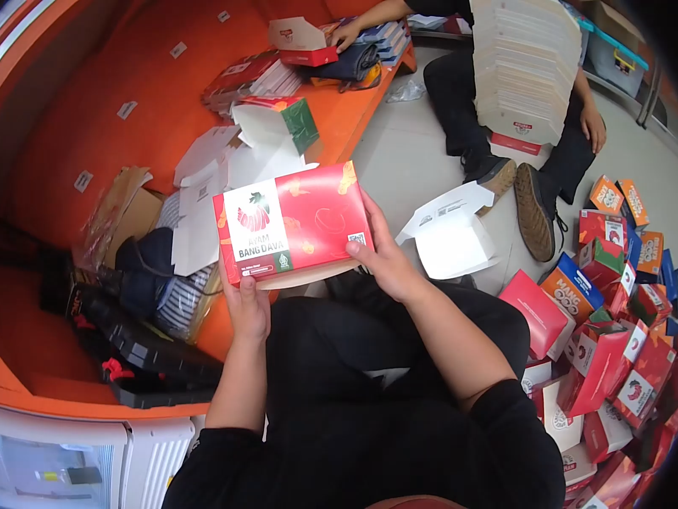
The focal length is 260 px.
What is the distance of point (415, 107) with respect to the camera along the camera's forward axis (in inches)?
34.07

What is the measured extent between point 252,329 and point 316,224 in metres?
0.15

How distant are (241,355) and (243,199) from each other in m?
0.20

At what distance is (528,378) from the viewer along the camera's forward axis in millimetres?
417

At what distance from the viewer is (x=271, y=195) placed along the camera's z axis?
0.28 m

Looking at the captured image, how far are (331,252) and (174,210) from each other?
56.3cm

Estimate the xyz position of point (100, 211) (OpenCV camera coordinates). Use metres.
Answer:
(-0.802, -0.159, 0.601)

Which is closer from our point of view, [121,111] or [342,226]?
[342,226]

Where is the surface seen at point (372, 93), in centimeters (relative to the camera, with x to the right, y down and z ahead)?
(11.5, -50.1, 70.3)

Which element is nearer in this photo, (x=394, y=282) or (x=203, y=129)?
(x=394, y=282)

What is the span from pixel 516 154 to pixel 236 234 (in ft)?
2.59

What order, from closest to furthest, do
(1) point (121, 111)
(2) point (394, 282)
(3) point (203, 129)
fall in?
1. (2) point (394, 282)
2. (1) point (121, 111)
3. (3) point (203, 129)

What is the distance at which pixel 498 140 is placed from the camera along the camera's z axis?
27.08 inches

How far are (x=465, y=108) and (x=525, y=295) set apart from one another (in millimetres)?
594

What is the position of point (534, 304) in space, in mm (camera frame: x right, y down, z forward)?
(411, 98, 425)

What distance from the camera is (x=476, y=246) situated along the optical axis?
0.61m

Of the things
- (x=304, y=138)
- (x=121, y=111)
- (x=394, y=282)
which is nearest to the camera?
(x=394, y=282)

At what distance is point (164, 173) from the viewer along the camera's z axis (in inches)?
33.17

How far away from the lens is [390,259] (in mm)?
289

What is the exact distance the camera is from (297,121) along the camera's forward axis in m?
0.46

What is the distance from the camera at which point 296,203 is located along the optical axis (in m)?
0.29

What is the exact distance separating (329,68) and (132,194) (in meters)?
0.73

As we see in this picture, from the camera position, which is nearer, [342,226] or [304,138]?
[342,226]
